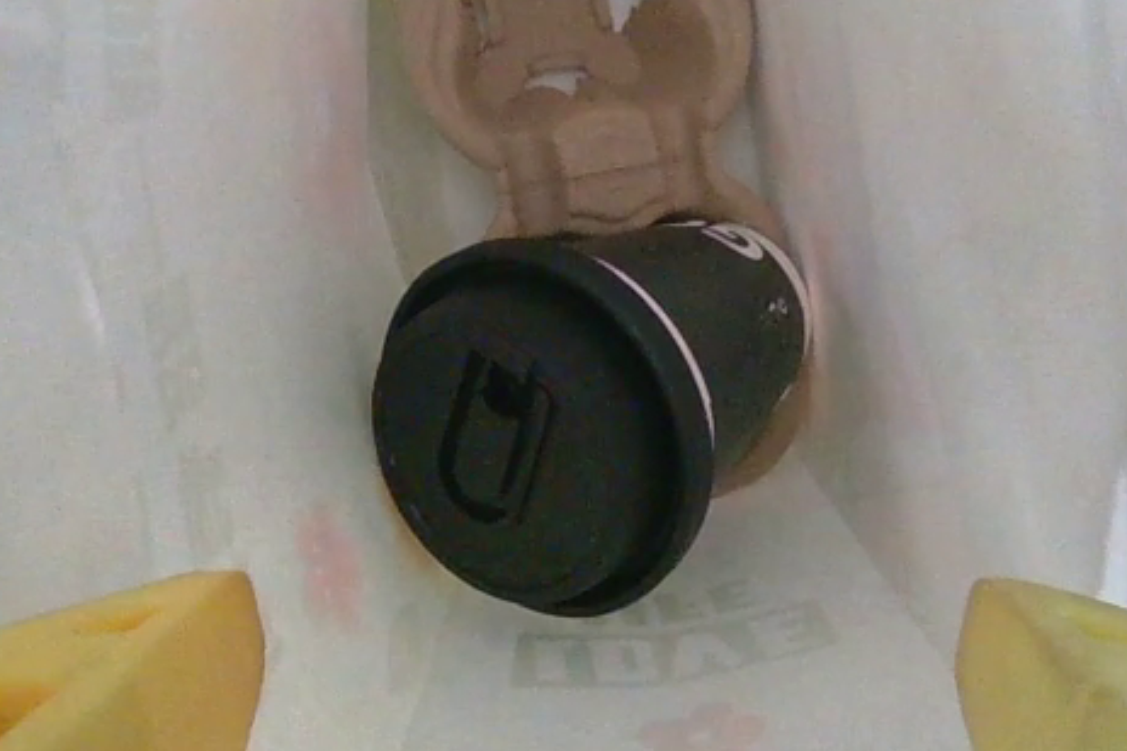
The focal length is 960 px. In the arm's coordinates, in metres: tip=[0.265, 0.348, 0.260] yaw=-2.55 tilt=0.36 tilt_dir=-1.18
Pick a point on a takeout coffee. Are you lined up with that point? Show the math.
Takeout coffee: pixel (581, 402)
Where the gripper would land: (575, 390)
Offset right in the image ≈ 0.001 m
Offset up in the image ≈ -0.003 m
Image right, in the arm's axes = (cos(yaw), sin(yaw)) = (cos(-2.55), sin(-2.55)) = (-0.830, -0.558)
Image up, in the arm's axes = (-sin(yaw), cos(yaw)) = (0.558, -0.830)
Move = offset right · image right + offset up · image up = 0.001 · (-0.830, -0.558) + (-0.003) · (0.558, -0.830) = (-0.003, 0.002) m
Goal = tip + move = (0.265, 0.348) + (-0.003, 0.002) = (0.262, 0.350) m
Length of the move = √((-0.003)² + 0.002²) = 0.004 m
Lined up (within 0.02 m)? 0.004 < 0.02, so yes
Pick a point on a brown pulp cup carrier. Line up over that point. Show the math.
Brown pulp cup carrier: pixel (562, 1)
Where the gripper would land: (575, 390)
Offset right in the image ≈ 0.000 m
Offset up in the image ≈ 0.095 m
Image right, in the arm's axes = (cos(yaw), sin(yaw)) = (cos(-2.55), sin(-2.55)) = (-0.830, -0.558)
Image up, in the arm's axes = (-sin(yaw), cos(yaw)) = (0.558, -0.830)
Move = offset right · image right + offset up · image up = 0.000 · (-0.830, -0.558) + 0.095 · (0.558, -0.830) = (0.053, -0.079) m
Goal = tip + move = (0.265, 0.348) + (0.053, -0.079) = (0.318, 0.269) m
Length of the move = √(0.053² + (-0.079)²) = 0.095 m
Lined up before the move (within 0.02 m)? 0.095 ≥ 0.02, so no
